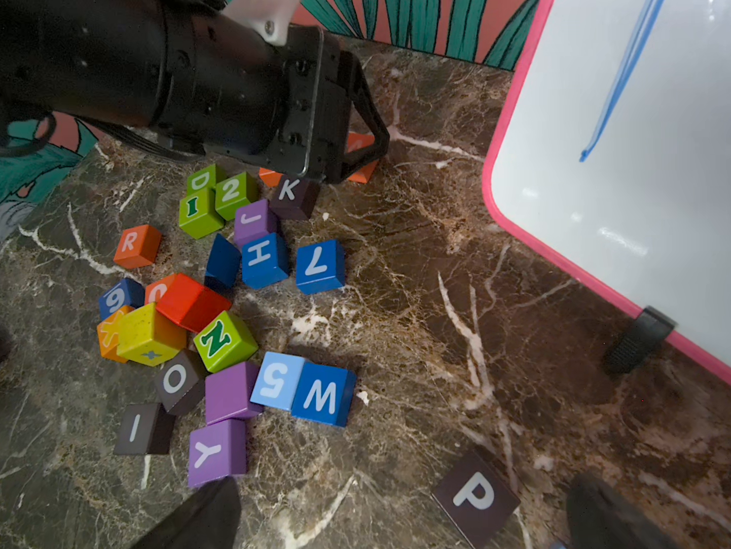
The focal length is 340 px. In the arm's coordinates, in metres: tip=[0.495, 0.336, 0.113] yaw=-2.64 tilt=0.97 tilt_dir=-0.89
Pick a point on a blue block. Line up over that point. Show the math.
Blue block: pixel (322, 275)
Going straight down, the gripper lands at: (438, 499)
Error right in the image ≈ -0.071 m
Error up in the image ≈ 0.121 m
Image right, in the arm's axes = (cos(yaw), sin(yaw)) = (cos(-2.64), sin(-2.64)) = (-0.877, -0.481)
Image up, in the arm's axes = (-sin(yaw), cos(yaw)) = (0.481, -0.877)
Move = error right * image right + error up * image up = -0.071 * (-0.877, -0.481) + 0.121 * (0.481, -0.877) = (0.120, -0.072) m
New position = tip + move = (0.495, 0.336) + (0.120, -0.072) = (0.615, 0.264) m
Distance to move = sqrt(0.120^2 + (-0.072)^2) = 0.140 m
Lined up to begin with (within 0.02 m)? 0.140 >= 0.02, so no
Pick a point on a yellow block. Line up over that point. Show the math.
Yellow block: pixel (149, 337)
Going straight down, the gripper lands at: (438, 499)
Error right in the image ≈ -0.187 m
Error up in the image ≈ 0.087 m
Image right, in the arm's axes = (cos(yaw), sin(yaw)) = (cos(-2.64), sin(-2.64)) = (-0.877, -0.481)
Image up, in the arm's axes = (-sin(yaw), cos(yaw)) = (0.481, -0.877)
Move = error right * image right + error up * image up = -0.187 * (-0.877, -0.481) + 0.087 * (0.481, -0.877) = (0.206, 0.014) m
New position = tip + move = (0.495, 0.336) + (0.206, 0.014) = (0.701, 0.350) m
Distance to move = sqrt(0.206^2 + 0.014^2) = 0.206 m
Lined up to begin with (within 0.02 m)? 0.206 >= 0.02, so no
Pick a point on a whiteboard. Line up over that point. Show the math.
Whiteboard: pixel (714, 98)
Going straight down, the gripper lands at: (438, 499)
Error right in the image ≈ 0.113 m
Error up in the image ≈ 0.115 m
Image right, in the arm's axes = (cos(yaw), sin(yaw)) = (cos(-2.64), sin(-2.64)) = (-0.877, -0.481)
Image up, in the arm's axes = (-sin(yaw), cos(yaw)) = (0.481, -0.877)
Move = error right * image right + error up * image up = 0.113 * (-0.877, -0.481) + 0.115 * (0.481, -0.877) = (-0.044, -0.155) m
New position = tip + move = (0.495, 0.336) + (-0.044, -0.155) = (0.451, 0.181) m
Distance to move = sqrt((-0.044)^2 + (-0.155)^2) = 0.161 m
Lined up to begin with (within 0.02 m)? 0.161 >= 0.02, so no
